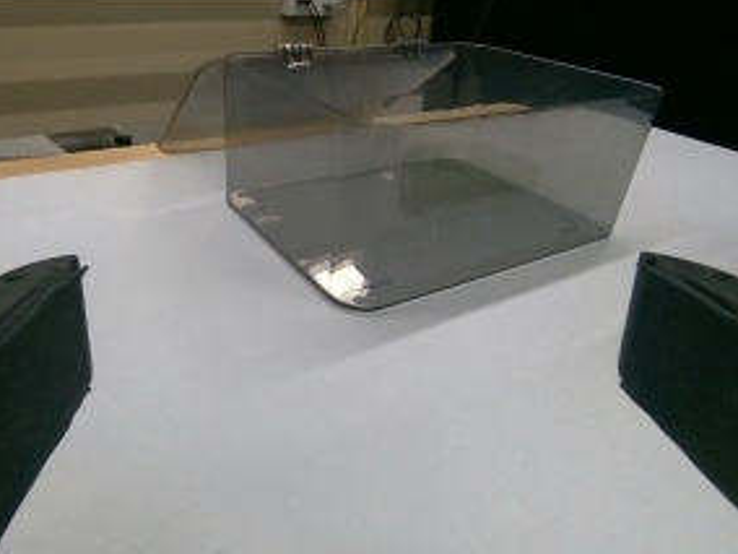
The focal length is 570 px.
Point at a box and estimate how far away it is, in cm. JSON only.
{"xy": [432, 159], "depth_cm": 25.9}
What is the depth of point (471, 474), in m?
0.202
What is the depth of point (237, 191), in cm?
37.0
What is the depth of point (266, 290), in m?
0.302
